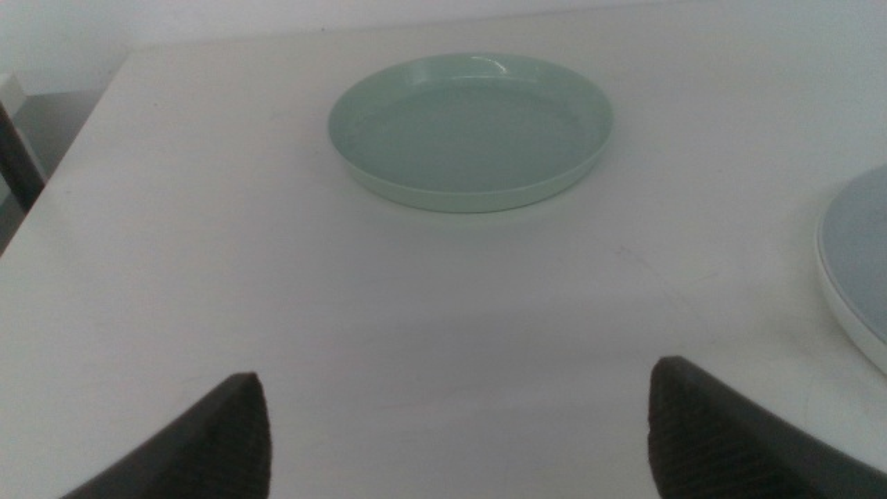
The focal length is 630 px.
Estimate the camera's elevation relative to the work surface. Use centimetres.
The camera is at 21.8 cm.
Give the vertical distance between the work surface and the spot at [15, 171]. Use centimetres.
Its height is 1.8 cm.
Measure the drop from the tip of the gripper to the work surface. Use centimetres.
I'd estimate 12.0 cm.
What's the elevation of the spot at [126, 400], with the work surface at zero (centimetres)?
Its height is 0.0 cm.
